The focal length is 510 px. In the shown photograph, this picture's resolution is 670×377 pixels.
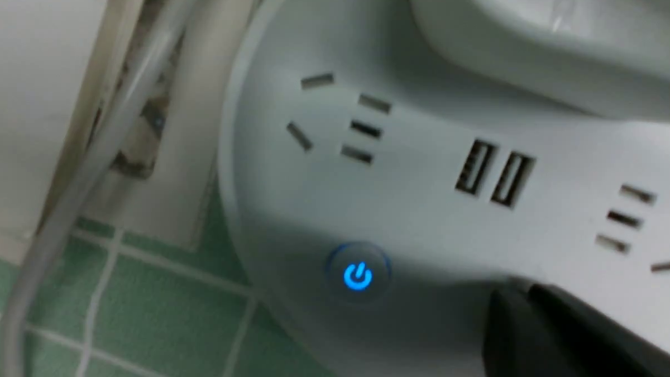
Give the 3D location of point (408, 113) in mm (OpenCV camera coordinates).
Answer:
(17, -17, 116)

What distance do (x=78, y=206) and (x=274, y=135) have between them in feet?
0.169

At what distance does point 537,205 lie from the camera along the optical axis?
0.387 ft

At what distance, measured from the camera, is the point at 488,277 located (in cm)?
12.3

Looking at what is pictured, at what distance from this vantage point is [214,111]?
0.145 m

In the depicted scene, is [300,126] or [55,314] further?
[55,314]

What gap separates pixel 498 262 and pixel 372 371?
44 millimetres

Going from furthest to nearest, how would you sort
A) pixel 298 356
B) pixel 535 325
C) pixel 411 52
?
1. pixel 298 356
2. pixel 411 52
3. pixel 535 325

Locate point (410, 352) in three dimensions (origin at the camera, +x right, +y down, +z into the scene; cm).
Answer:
(1.9, 4.2, 13.0)

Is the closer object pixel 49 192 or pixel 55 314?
pixel 49 192

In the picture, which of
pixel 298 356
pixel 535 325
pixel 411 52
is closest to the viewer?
pixel 535 325

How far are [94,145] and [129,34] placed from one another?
0.091 feet

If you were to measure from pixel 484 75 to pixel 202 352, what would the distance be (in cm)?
12.0

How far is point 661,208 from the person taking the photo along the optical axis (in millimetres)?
116

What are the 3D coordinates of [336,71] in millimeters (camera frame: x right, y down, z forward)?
(0, -27, 116)

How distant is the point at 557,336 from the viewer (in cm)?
9.1

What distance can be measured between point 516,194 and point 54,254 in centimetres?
11.5

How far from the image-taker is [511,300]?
0.101m

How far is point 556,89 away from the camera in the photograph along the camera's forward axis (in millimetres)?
105

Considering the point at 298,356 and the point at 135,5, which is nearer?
the point at 135,5

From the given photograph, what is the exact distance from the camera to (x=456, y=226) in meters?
0.121

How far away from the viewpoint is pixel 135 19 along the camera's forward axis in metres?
0.124

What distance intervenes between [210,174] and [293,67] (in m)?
0.049
